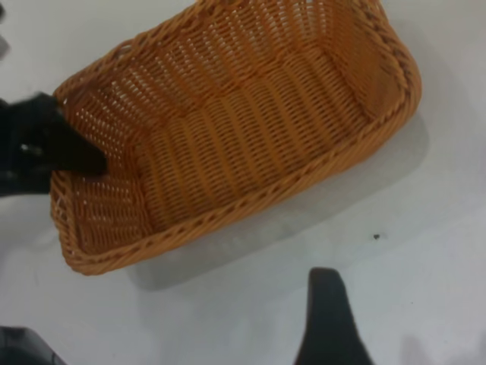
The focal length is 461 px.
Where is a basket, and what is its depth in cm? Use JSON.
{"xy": [243, 128], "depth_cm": 42.5}
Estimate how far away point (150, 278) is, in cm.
42.2
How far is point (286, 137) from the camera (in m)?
0.405
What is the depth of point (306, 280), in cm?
37.2
